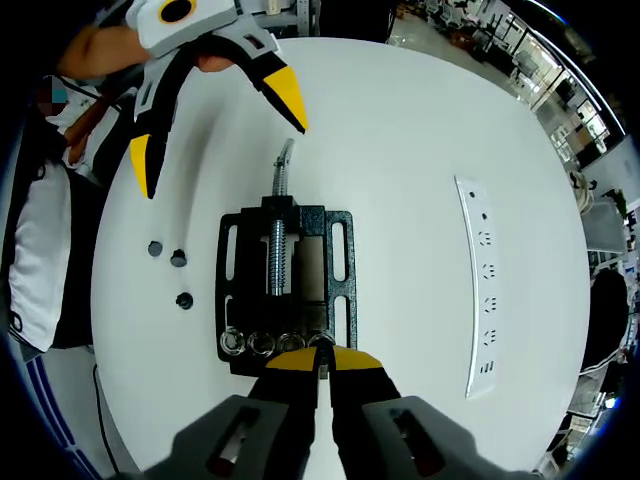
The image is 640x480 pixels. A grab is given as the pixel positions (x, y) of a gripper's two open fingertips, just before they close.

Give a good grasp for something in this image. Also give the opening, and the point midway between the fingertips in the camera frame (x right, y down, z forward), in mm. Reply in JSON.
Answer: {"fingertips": [[174, 299], [198, 303]], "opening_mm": 35, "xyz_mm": [-148, 59, 187]}

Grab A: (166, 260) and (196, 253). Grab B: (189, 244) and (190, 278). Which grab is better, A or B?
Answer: A

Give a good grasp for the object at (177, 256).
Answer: [[179, 239], [183, 278]]

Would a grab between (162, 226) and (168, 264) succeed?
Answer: No

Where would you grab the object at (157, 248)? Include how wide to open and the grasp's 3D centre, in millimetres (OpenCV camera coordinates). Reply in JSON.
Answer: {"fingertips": [[155, 230], [160, 268]], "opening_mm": 51, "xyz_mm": [-202, 3, 198]}

